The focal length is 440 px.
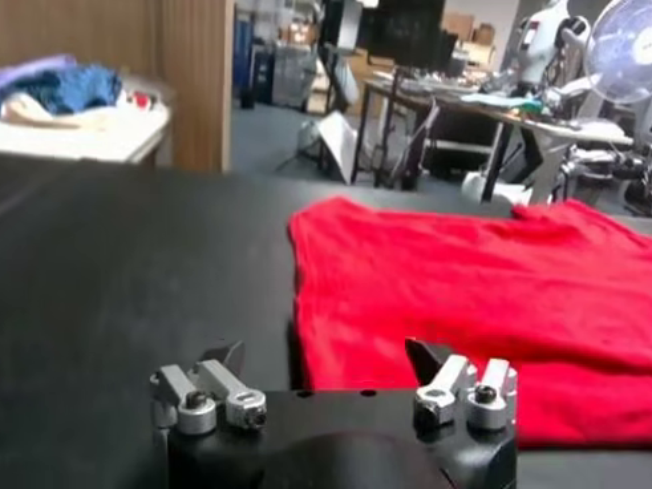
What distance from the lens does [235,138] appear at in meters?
4.07

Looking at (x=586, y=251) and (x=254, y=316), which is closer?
(x=254, y=316)

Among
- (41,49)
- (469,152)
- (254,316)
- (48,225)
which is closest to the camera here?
(254,316)

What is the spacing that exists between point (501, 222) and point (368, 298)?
0.28m

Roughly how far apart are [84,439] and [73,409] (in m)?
0.02

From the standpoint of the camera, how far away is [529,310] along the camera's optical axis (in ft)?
1.22

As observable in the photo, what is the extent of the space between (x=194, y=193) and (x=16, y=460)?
0.35m

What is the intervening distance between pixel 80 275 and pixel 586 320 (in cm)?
40.7

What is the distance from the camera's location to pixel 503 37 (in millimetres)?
6417

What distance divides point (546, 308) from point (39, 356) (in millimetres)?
378

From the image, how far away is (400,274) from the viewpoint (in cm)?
39.4

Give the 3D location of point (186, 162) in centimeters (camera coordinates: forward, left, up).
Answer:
(114.3, 37.0, 21.6)

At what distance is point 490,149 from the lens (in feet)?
13.07

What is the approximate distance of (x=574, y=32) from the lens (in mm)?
2454

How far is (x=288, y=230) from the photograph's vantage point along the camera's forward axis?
45.1 cm

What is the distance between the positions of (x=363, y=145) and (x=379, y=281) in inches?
126.21

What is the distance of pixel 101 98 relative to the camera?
0.74m

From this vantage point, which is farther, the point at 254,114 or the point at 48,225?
the point at 254,114

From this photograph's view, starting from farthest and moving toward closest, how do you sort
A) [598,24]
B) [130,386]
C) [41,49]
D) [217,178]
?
[598,24], [41,49], [217,178], [130,386]

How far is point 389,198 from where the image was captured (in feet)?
1.93

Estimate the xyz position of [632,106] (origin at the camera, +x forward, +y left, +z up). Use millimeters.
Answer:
(1968, -1357, 608)

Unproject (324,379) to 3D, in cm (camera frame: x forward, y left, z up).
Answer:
(25.1, 0.1, -7.8)
